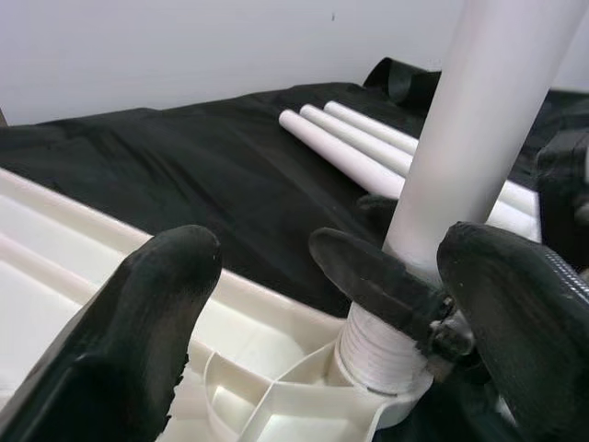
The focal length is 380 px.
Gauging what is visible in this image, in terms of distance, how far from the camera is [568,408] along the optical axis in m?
0.06

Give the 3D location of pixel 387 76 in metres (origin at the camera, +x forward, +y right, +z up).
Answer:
(0.723, 0.172, 0.282)

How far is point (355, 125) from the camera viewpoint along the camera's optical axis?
523 millimetres

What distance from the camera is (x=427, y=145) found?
0.509 feet

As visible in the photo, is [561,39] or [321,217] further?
[321,217]

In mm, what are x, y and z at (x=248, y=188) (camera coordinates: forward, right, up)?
(416, -57, 36)

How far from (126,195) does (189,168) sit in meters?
0.08

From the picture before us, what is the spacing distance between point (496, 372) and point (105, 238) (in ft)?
1.06

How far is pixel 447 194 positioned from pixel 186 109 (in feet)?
1.63

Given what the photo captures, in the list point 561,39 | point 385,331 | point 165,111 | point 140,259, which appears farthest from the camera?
point 165,111

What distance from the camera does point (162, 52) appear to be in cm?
51.0

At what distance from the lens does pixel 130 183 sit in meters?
0.41

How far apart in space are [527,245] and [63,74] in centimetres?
54.1

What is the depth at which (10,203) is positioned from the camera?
1.203 ft

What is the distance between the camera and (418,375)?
0.20 m

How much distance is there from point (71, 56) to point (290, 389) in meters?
0.47

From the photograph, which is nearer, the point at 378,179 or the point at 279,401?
the point at 279,401

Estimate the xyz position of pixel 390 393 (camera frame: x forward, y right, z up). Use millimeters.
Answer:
(198, 49, -93)

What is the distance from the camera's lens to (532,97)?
13.4 centimetres

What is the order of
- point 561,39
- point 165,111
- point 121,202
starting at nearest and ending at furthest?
1. point 561,39
2. point 121,202
3. point 165,111

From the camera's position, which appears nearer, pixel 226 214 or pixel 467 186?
pixel 467 186

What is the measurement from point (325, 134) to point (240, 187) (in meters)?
0.14

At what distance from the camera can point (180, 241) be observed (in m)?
0.08
